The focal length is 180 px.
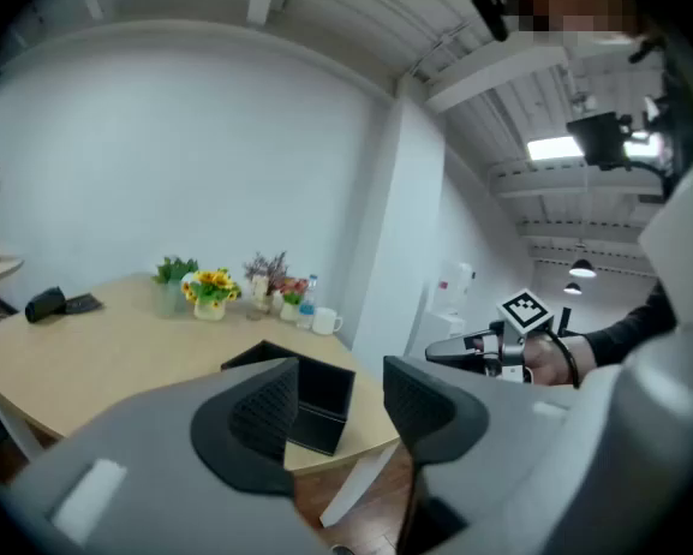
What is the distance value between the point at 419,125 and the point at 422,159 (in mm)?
350

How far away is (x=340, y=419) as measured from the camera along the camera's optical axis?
216mm

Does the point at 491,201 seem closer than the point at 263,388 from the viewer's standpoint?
No

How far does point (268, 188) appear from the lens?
1014 millimetres

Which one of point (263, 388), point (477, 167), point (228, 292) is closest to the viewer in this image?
point (263, 388)

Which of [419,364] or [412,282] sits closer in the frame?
[419,364]

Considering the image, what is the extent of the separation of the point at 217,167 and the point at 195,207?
272mm

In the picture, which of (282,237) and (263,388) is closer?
(263,388)

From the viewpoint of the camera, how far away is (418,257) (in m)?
1.38

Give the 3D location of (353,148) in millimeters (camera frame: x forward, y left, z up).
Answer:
(1253, -60, 1021)

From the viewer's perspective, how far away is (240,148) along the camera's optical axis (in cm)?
87.6

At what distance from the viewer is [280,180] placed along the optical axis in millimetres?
1040

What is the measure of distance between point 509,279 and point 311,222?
13.003 ft

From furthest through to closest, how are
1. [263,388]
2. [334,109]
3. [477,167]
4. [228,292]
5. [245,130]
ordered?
1. [477,167]
2. [334,109]
3. [245,130]
4. [228,292]
5. [263,388]

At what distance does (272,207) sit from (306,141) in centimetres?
54.3

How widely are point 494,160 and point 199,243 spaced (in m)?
3.65

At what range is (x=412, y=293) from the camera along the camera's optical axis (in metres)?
1.41

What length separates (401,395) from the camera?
0.08m

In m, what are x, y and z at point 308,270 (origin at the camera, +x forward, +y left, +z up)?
(1.231, 0.265, 0.045)

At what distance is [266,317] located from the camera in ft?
2.38

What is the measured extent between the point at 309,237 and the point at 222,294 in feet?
2.50

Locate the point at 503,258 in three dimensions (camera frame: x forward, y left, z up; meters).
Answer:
(2.689, -2.851, 0.334)

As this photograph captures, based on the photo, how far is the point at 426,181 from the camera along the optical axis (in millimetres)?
1347
